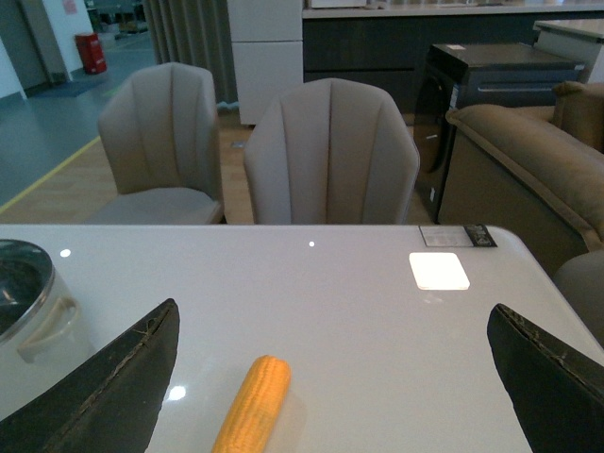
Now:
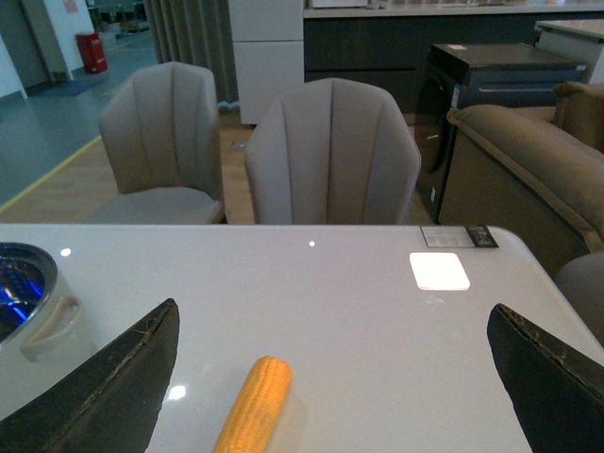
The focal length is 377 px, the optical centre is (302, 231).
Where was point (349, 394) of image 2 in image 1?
[348, 394]
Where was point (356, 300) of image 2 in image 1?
[355, 300]
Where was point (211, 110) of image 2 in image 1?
[210, 111]
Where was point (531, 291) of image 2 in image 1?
[530, 290]
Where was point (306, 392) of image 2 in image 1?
[304, 391]
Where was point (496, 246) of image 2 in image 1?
[495, 246]
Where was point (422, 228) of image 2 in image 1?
[421, 228]
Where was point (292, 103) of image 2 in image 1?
[290, 103]
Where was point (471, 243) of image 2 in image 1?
[470, 243]
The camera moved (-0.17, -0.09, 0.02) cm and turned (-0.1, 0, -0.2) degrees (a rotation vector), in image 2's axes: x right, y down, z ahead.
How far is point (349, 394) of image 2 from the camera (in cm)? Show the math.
Same point in image 1: (348, 394)
Lens distortion: small
Without the rotation = (348, 394) rotated by (0.1, 0, 0.2) degrees = (347, 393)
Shift in x = 347 − 349 = -2 px, too small to triangulate
Depth ≈ 45.0 cm
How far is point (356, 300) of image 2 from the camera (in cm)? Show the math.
Same point in image 1: (355, 300)
Lens distortion: small
Without the rotation = (355, 300) rotated by (0.1, 0, 0.2) degrees = (355, 300)
Shift in x = 355 − 356 = -1 px, too small to triangulate
Depth ≈ 60.4 cm
